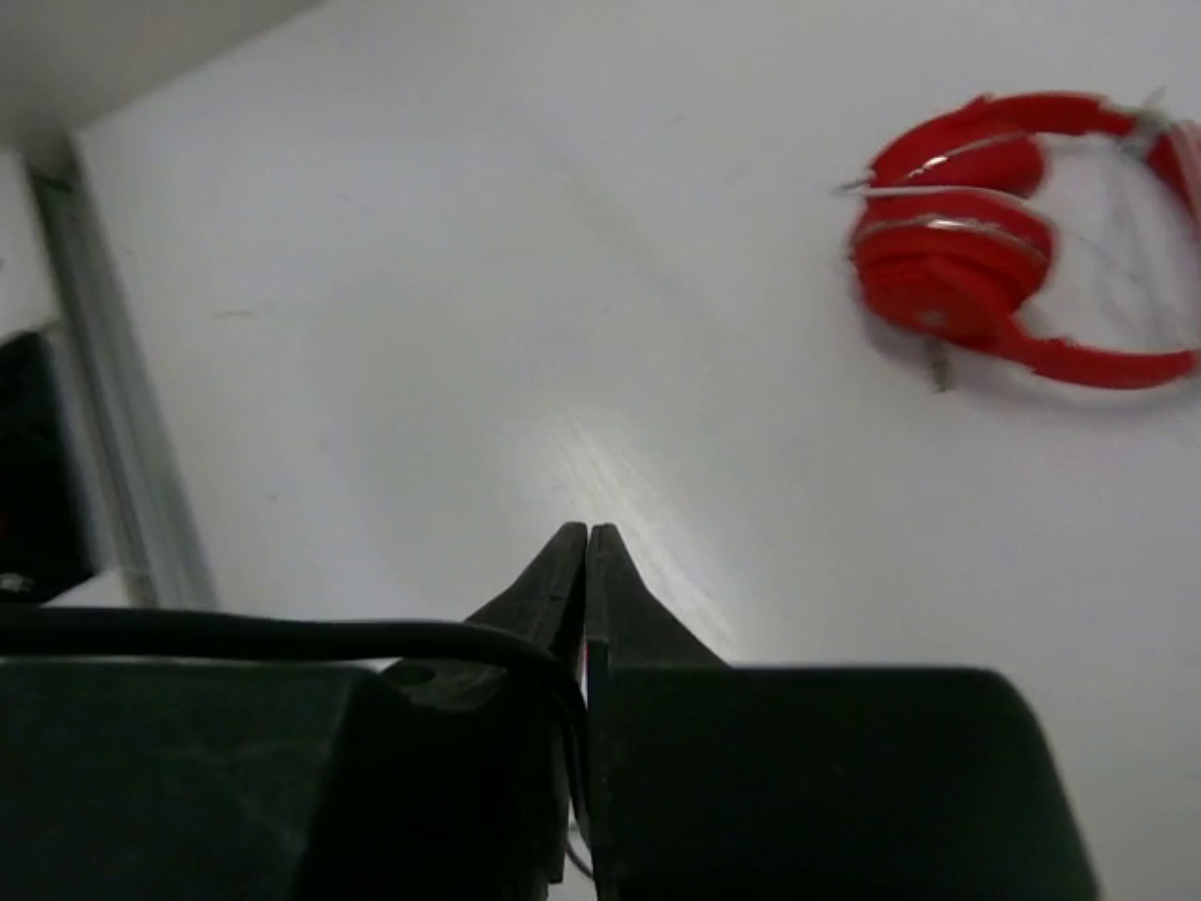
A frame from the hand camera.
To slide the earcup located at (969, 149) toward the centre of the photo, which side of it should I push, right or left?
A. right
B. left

A

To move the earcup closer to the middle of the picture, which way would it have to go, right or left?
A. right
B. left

B

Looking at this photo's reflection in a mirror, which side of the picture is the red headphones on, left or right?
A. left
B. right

A

